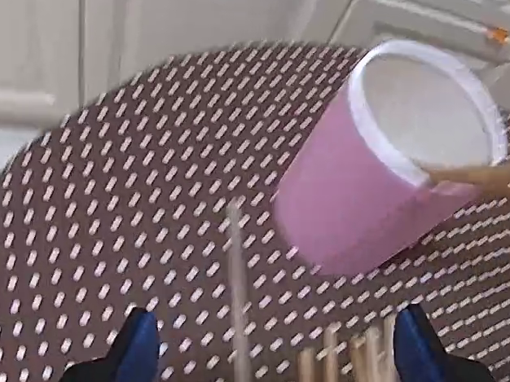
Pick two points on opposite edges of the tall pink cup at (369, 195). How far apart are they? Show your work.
True size: about 13.3 cm
Endpoints: (318, 268), (463, 63)
Size in the image = sqrt((463 - 318)^2 + (268 - 63)^2) = 251 px
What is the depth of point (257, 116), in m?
0.321
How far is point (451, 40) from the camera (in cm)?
80.2
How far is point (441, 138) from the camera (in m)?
0.248
